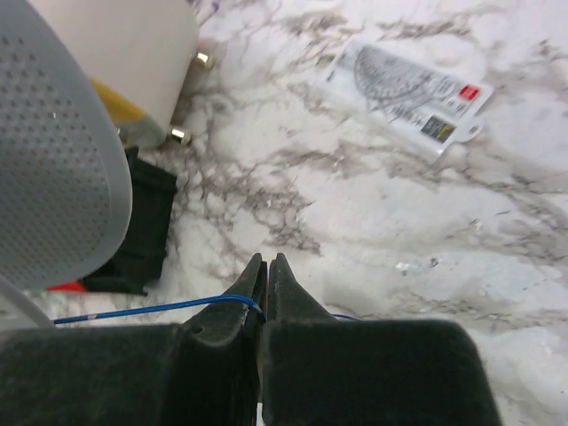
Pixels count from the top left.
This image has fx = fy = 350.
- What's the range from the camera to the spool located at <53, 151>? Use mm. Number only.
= 130
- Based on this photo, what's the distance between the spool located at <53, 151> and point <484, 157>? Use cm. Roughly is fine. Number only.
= 30
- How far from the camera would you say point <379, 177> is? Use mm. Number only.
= 335
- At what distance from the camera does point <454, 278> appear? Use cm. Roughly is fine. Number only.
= 28
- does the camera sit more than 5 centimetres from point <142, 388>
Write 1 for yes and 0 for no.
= 0
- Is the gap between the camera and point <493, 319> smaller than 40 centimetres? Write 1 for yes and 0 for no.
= 1
